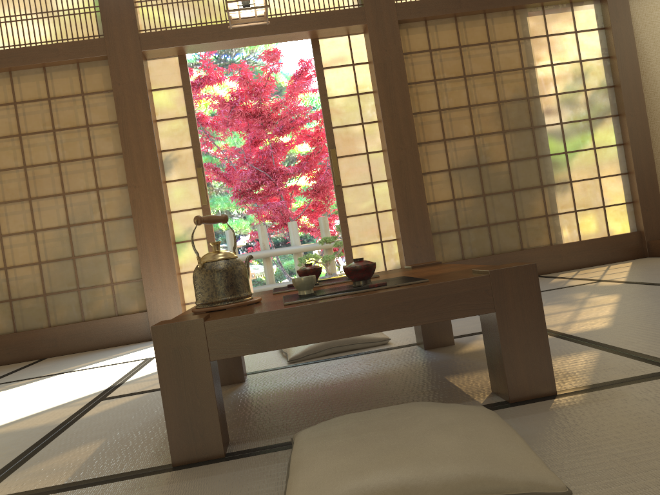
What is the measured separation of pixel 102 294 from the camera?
445cm

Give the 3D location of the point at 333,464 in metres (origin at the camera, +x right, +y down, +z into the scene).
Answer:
(0.01, 0.40, 1.05)

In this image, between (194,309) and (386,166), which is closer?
(194,309)

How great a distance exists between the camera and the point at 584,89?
483 centimetres

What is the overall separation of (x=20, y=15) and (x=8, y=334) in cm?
246

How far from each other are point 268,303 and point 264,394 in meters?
0.48

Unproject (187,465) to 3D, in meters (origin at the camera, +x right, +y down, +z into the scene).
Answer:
(-0.35, 0.53, 1.41)

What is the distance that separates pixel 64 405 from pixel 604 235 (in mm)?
4277

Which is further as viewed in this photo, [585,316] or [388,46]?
[388,46]

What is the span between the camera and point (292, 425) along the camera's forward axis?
1600 mm

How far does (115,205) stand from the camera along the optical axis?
447cm

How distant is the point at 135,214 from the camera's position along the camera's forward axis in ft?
14.4

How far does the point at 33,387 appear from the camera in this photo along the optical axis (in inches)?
118

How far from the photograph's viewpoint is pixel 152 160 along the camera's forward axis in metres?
4.41

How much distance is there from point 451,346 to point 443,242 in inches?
96.2

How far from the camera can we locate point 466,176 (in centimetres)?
473

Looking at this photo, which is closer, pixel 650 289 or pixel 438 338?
pixel 438 338

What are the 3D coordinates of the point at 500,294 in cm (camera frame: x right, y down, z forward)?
(44, 12, 149)

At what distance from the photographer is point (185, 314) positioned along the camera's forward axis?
1.78m

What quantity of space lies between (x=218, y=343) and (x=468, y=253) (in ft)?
11.8

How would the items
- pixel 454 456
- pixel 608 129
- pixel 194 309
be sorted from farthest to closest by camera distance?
pixel 608 129 → pixel 194 309 → pixel 454 456

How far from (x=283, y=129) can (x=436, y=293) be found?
6468 mm

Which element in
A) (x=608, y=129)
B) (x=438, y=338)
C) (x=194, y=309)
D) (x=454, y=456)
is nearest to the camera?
(x=454, y=456)
